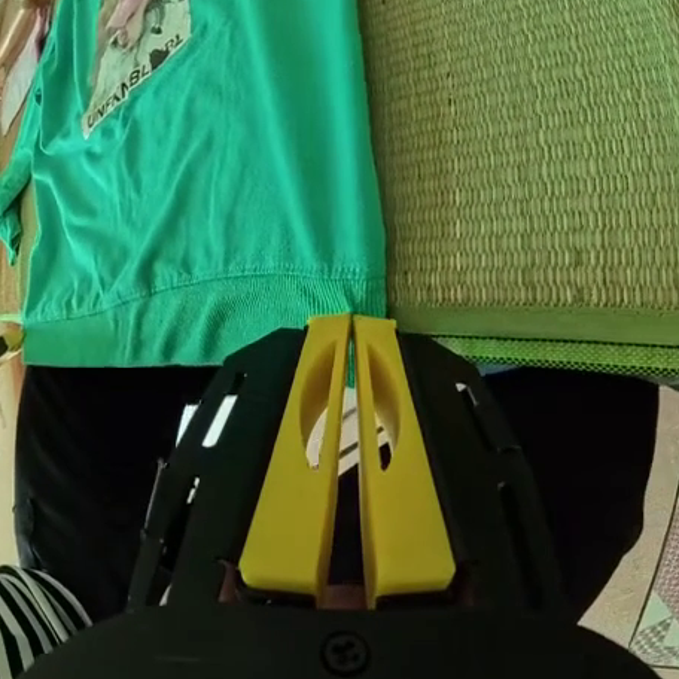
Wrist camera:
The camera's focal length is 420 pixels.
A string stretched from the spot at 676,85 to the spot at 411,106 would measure 109 millimetres.
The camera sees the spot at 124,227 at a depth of 318 millimetres.
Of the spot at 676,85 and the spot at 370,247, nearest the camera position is the spot at 676,85.
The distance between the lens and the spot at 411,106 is 166 millimetres.
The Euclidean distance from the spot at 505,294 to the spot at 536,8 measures 121 millimetres.
